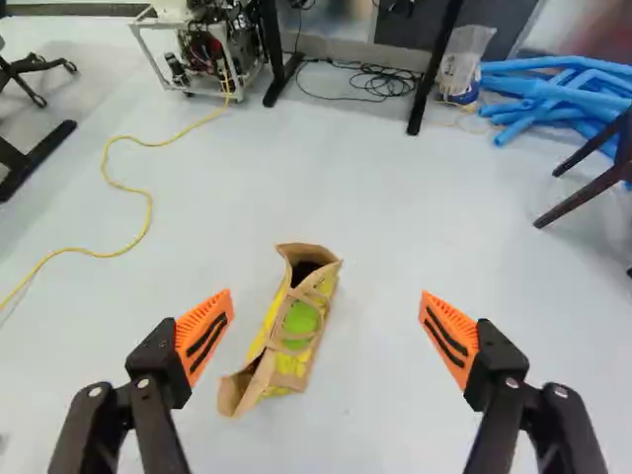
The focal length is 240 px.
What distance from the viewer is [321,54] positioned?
1.588 m

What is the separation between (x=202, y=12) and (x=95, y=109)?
108.8 cm

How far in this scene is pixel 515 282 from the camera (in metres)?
0.969

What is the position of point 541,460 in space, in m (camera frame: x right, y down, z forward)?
(0.089, 0.087, 0.091)

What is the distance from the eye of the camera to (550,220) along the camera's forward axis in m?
1.022

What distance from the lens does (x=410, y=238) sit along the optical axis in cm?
105.9

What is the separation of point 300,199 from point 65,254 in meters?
1.097

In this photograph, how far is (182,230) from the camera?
3.562 ft

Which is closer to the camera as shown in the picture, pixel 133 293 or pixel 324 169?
pixel 133 293

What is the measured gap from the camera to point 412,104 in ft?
4.690

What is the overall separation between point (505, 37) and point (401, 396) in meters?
1.902

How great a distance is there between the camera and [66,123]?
1402 millimetres

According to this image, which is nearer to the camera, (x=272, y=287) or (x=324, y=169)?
(x=272, y=287)

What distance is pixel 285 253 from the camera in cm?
69.3

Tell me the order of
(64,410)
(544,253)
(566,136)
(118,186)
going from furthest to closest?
(566,136)
(118,186)
(544,253)
(64,410)

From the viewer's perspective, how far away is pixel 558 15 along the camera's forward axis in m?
1.107

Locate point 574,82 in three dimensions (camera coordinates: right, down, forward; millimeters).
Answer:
(1337, -885, 1187)

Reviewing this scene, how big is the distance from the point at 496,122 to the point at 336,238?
1194 mm

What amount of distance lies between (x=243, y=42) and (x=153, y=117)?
2.331ft

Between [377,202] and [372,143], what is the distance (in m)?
0.400

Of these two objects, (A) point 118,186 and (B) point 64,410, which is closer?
(B) point 64,410

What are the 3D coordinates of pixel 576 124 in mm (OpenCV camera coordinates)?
(1427, -696, 1273)

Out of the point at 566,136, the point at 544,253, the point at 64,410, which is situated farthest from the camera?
the point at 566,136
